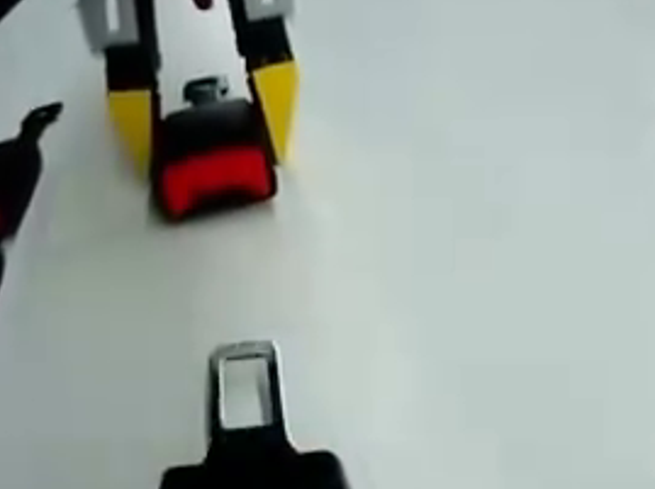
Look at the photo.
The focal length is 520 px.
How far is the spot at pixel (514,402) from me, looking through this camera? Answer: 15.1 centimetres
Which one is closer up, the spot at pixel (1,293) or the spot at pixel (539,181)? Answer: The spot at pixel (1,293)
How much is the distance from the spot at pixel (1,293) to the spot at pixel (544,173)? Answer: 26.1 centimetres
Compute the depth of the spot at pixel (505,451) in camera coordinates. Answer: 13.8 centimetres
Depth reading at the spot at pixel (539,312)? Answer: 17.8 centimetres
What's the straight distance from the spot at pixel (505,451) over to the spot at pixel (549,358)? Answer: 4.0 centimetres
